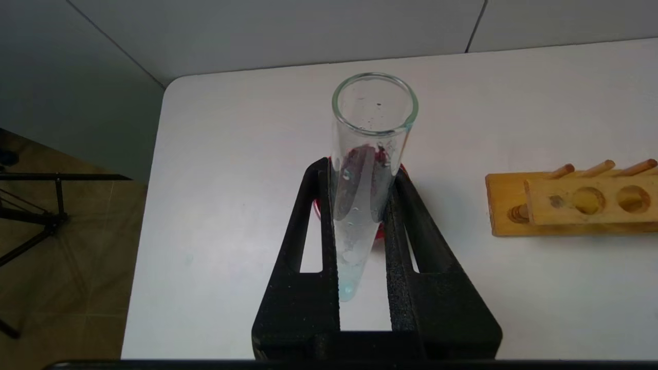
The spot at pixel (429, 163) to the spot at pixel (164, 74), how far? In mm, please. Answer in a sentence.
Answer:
As the crow flies, the spot at pixel (429, 163) to the spot at pixel (164, 74) is 364 mm.
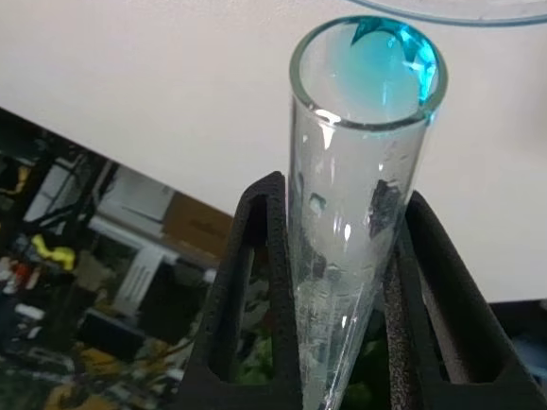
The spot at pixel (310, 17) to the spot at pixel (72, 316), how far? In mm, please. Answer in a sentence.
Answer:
As the crow flies, the spot at pixel (310, 17) to the spot at pixel (72, 316) is 2611 mm.
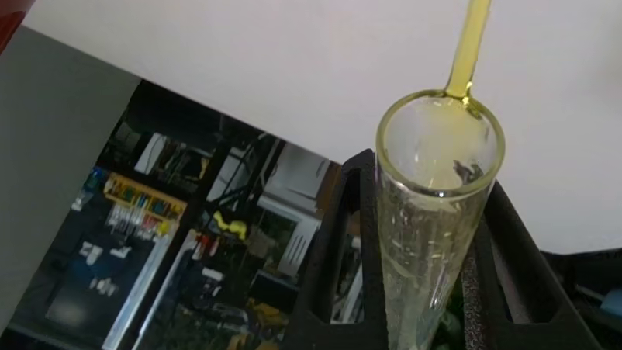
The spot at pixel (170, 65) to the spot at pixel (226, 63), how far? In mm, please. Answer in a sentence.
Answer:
As the crow flies, the spot at pixel (170, 65) to the spot at pixel (226, 63) is 81 mm.
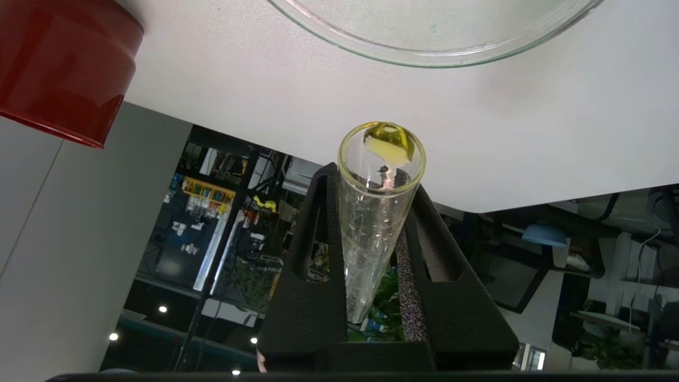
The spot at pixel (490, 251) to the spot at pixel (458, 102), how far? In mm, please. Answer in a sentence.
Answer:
As the crow flies, the spot at pixel (490, 251) to the spot at pixel (458, 102) is 2002 mm.
